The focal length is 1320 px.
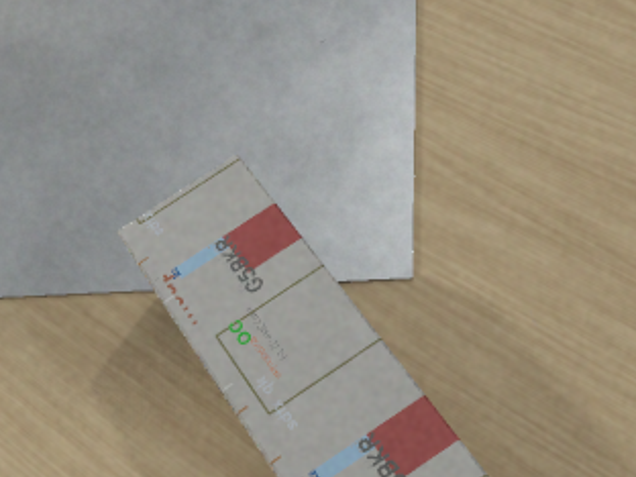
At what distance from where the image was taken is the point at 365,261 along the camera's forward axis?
1.394 ft

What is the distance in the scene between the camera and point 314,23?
480 millimetres

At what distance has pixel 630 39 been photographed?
45.0 centimetres

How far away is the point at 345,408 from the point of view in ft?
1.17

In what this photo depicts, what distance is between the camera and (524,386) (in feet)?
1.29

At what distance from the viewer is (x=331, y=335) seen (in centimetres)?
36.7

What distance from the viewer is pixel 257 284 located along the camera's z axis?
0.38 meters
